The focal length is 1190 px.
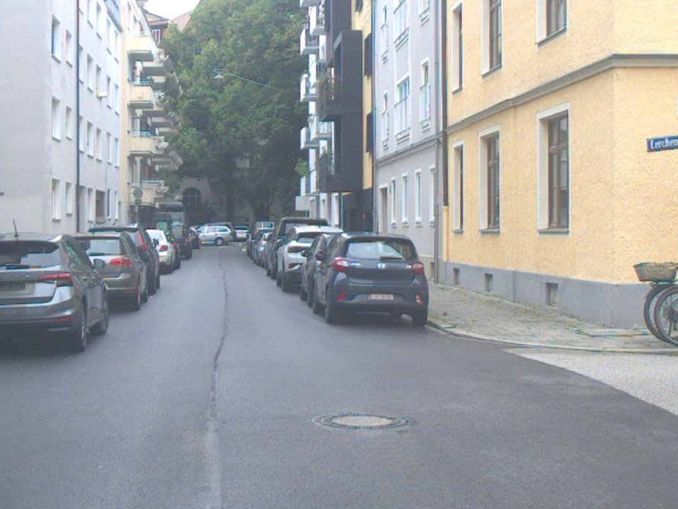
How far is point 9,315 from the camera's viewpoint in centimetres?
1414

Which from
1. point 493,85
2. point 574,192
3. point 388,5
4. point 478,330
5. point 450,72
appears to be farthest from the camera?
point 388,5

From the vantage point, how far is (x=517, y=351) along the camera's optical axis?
49.2 feet

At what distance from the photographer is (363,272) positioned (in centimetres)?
1963

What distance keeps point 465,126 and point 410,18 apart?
327 inches

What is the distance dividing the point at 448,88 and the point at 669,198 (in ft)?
42.8

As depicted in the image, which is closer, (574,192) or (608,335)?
(608,335)

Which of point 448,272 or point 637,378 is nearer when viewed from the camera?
point 637,378

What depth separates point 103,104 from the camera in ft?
188

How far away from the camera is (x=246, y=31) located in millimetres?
77131

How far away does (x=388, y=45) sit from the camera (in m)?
40.9

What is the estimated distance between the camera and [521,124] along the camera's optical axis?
936 inches

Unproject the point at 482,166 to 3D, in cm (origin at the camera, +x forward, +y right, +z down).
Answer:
(2696, 319, -188)

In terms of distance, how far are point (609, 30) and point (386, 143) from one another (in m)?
23.4

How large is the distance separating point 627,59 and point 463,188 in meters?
11.9

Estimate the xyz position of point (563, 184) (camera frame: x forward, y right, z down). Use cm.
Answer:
(2183, 402, -121)

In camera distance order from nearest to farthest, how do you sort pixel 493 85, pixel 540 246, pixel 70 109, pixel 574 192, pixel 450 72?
pixel 574 192, pixel 540 246, pixel 493 85, pixel 450 72, pixel 70 109

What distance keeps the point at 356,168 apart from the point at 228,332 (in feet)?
101

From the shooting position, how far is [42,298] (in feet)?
46.8

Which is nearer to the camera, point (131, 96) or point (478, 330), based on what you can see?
point (478, 330)

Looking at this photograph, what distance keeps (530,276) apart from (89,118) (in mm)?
32519

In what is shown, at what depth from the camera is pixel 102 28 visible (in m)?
56.7

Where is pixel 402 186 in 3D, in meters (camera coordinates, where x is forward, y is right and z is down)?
(38.06, 2.02, -2.07)
